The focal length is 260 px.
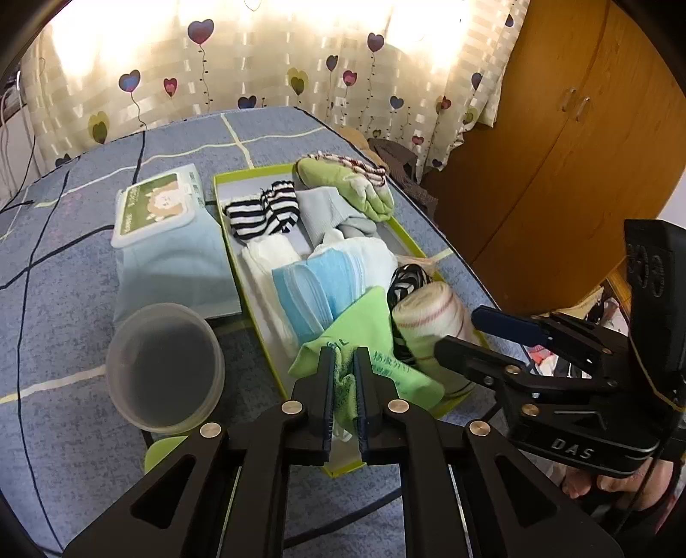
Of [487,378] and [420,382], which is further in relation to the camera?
[420,382]

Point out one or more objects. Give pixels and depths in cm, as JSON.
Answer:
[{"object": "green cloth", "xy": [365, 330], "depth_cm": 14.8}, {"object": "green box", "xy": [240, 274], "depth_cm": 17.8}]

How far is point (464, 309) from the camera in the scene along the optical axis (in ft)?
0.522

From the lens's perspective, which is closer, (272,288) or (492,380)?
(492,380)

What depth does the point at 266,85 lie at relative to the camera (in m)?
0.469

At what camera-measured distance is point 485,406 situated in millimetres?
186

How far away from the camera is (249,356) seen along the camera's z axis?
6.91 inches

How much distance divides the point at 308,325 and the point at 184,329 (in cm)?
7.0

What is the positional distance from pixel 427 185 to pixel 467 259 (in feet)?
1.157

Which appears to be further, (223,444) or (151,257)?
(151,257)

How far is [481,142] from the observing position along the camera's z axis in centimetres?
74.3

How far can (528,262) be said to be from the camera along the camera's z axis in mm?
770

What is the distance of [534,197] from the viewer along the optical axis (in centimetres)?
66.2

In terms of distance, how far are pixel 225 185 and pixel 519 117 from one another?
35.93 inches

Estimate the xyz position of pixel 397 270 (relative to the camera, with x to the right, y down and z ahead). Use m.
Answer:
(0.040, -0.012, 0.185)

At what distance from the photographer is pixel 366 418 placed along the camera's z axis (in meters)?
0.074

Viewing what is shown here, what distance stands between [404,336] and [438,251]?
15.8cm

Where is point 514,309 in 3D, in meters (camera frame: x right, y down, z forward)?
(0.678, 0.084, 0.871)
